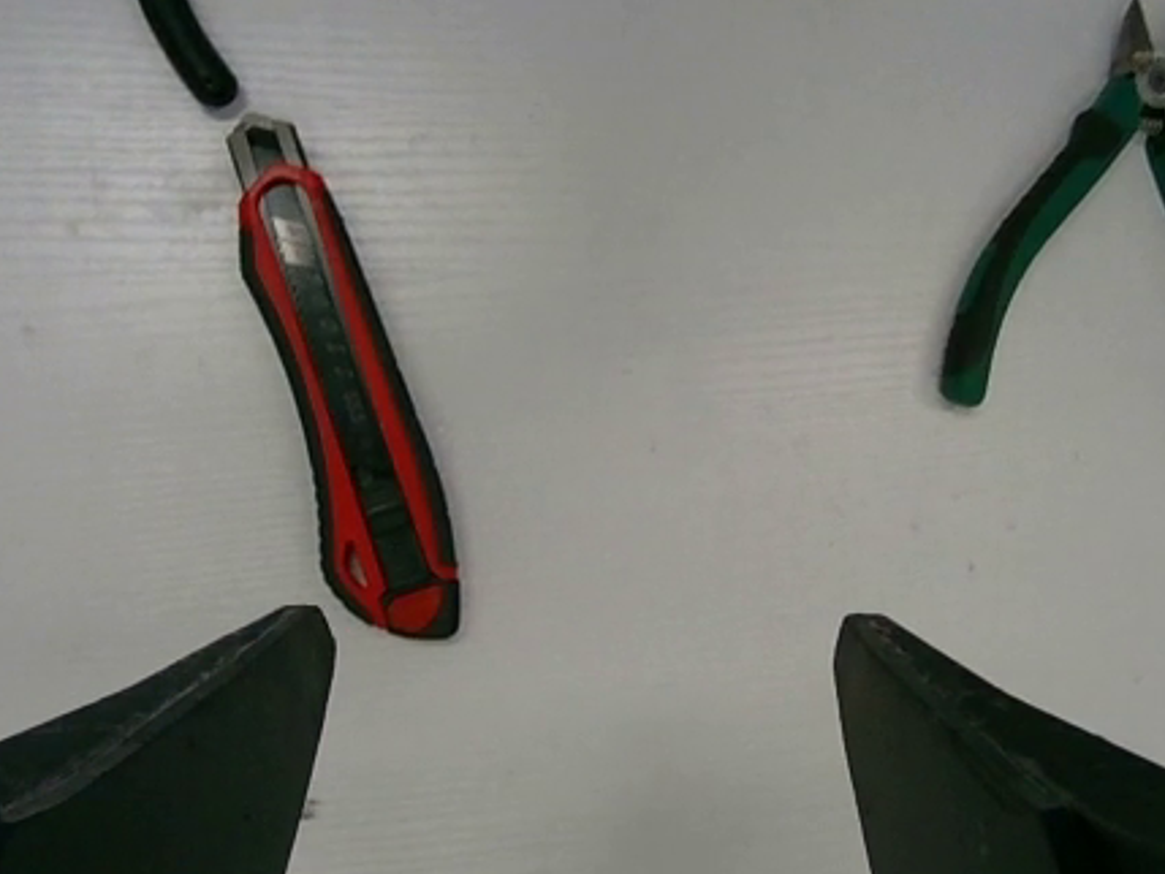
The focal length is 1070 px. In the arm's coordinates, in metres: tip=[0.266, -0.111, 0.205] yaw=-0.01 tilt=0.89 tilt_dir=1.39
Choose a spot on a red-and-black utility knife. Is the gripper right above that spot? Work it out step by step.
Red-and-black utility knife: at (389, 552)
Where the gripper would land: (481, 560)
Gap right in the image ≈ -0.028 m
Gap up in the image ≈ 0.004 m
Image right, in the arm's axes = (cos(yaw), sin(yaw)) = (cos(-0.01), sin(-0.01)) = (1.000, -0.010)
Image up, in the arm's axes = (-sin(yaw), cos(yaw)) = (0.010, 1.000)
Move = gap right * image right + gap up * image up = -0.028 * (1.000, -0.010) + 0.004 * (0.010, 1.000) = (-0.028, 0.004) m
Target = tip + move = (0.266, -0.111) + (-0.028, 0.004) = (0.238, -0.107) m
Length of the move = sqrt((-0.028)^2 + 0.004^2) = 0.028 m
Lined up (within 0.02 m)? 0.028 >= 0.02, so no
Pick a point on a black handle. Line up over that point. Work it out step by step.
Black handle: at (194, 61)
Where the gripper would land: (481, 560)
Gap right in the image ≈ -0.083 m
Gap up in the image ≈ 0.144 m
Image right, in the arm's axes = (cos(yaw), sin(yaw)) = (cos(-0.01), sin(-0.01)) = (1.000, -0.010)
Image up, in the arm's axes = (-sin(yaw), cos(yaw)) = (0.010, 1.000)
Move = gap right * image right + gap up * image up = -0.083 * (1.000, -0.010) + 0.144 * (0.010, 1.000) = (-0.082, 0.145) m
Target = tip + move = (0.266, -0.111) + (-0.082, 0.145) = (0.184, 0.034) m
Length of the move = sqrt((-0.082)^2 + 0.145^2) = 0.167 m
Lined up before moving (within 0.02 m)? 0.167 >= 0.02, so no
